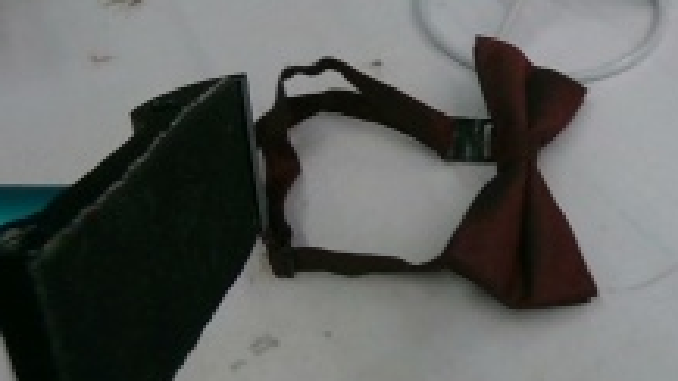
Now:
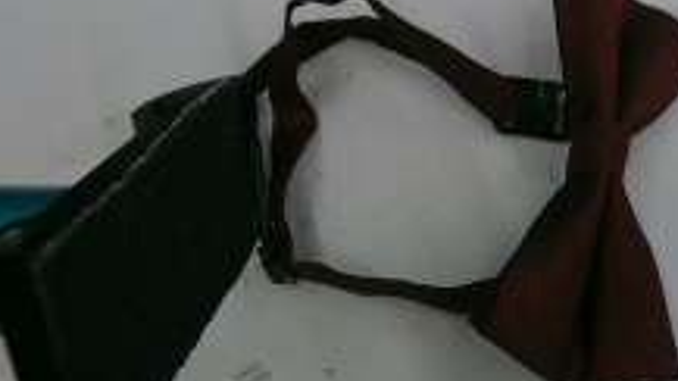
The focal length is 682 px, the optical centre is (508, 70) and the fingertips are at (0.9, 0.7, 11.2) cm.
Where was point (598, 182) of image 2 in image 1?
[520, 167]
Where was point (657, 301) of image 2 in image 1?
[573, 245]
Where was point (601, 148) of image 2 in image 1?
[519, 144]
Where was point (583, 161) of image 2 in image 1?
[508, 154]
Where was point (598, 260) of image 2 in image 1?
[526, 221]
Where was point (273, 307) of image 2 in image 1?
[275, 295]
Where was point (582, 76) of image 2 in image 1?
[501, 104]
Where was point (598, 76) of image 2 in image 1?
[512, 104]
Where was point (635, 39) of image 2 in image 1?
[535, 86]
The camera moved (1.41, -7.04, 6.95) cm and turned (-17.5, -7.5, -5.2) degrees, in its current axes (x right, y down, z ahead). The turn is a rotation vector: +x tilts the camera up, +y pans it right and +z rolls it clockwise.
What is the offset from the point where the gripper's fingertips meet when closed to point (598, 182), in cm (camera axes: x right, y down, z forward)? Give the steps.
Match in image 1: (520, 167)
Lens distortion: small
With the camera's turn undone = (520, 167) rotated by (17.5, 7.5, 5.2) degrees = (611, -38)
Parallax in y = -38 − 182 = -220 px
Pixels from centre = -38 − 70 = -108 px
Depth = (focal length × move down − pixels from centre × move ahead) / parallax = (682 × (-7.04) − (-108) × 6.95) / (-220) = (-4801.28 − (-750.6)) / (-220) = -4050.68 / (-220) = 18.4 cm
Right of the camera = (x − centre x) × depth / focal length = (598 − 508) × 18.4 / 682 = 2.4 cm
Down from the camera = (y − centre y) × depth / focal length = (182 − 70) × 18.4 / 682 = 3.0 cm
From the fingertips = (right, down, depth) − fingertips = (2.4, 3.0, 18.4) − (0.9, 0.7, 11.2) = (1.5, 2.3, 7.2) cm
Would the fingertips close on that exact spot? no
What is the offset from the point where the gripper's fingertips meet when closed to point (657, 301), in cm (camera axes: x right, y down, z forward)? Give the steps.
Match in image 1: (573, 245)
Lens distortion: small
With the camera's turn undone = (573, 245) rotated by (17.5, 7.5, 5.2) degrees = (655, 43)
Parallax in y = 43 − 301 = -258 px
Pixels from centre = 43 − 70 = -27 px
Depth = (focal length × move down − pixels from centre × move ahead) / parallax = (682 × (-7.04) − (-27) × 6.95) / (-258) = (-4801.28 − (-187.65)) / (-258) = -4613.63 / (-258) = 17.9 cm
Right of the camera = (x − centre x) × depth / focal length = (657 − 508) × 17.9 / 682 = 3.9 cm
Down from the camera = (y − centre y) × depth / focal length = (301 − 70) × 17.9 / 682 = 6.1 cm
From the fingertips = (right, down, depth) − fingertips = (3.9, 6.1, 17.9) − (0.9, 0.7, 11.2) = (3.0, 5.4, 6.7) cm
Would the fingertips close on that exact spot? no
